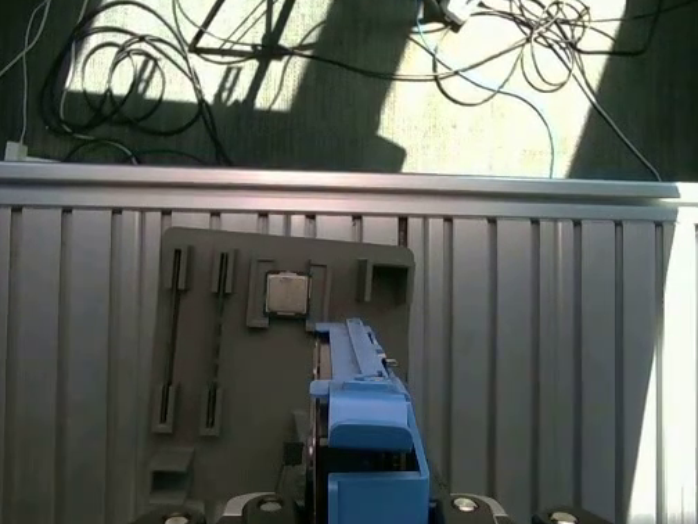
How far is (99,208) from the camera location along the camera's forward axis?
44.3 cm

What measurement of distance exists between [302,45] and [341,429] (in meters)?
1.338

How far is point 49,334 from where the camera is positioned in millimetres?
434

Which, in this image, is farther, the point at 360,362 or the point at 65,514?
the point at 65,514

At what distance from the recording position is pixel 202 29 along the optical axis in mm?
1289

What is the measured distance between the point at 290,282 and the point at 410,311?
11.0cm

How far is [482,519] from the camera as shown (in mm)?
108

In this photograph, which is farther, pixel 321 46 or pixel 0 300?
pixel 321 46

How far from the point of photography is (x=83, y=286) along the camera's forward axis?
1.439 ft

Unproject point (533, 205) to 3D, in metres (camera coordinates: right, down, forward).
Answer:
(0.164, -0.050, 0.493)

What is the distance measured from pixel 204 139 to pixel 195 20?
28.9 cm

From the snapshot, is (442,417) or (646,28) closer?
(442,417)

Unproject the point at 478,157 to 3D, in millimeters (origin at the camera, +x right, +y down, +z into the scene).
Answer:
(325, -264, 1387)

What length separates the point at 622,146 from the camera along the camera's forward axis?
56.45 inches

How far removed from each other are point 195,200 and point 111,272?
3.58 inches

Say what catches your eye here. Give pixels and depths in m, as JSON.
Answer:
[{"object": "floor", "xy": [299, 40], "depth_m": 1.322}, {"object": "disk", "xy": [287, 293], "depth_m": 0.439}, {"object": "grey fixture plate", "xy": [195, 332], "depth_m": 0.436}]

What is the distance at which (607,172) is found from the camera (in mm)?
1431

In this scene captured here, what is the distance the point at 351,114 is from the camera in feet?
4.394
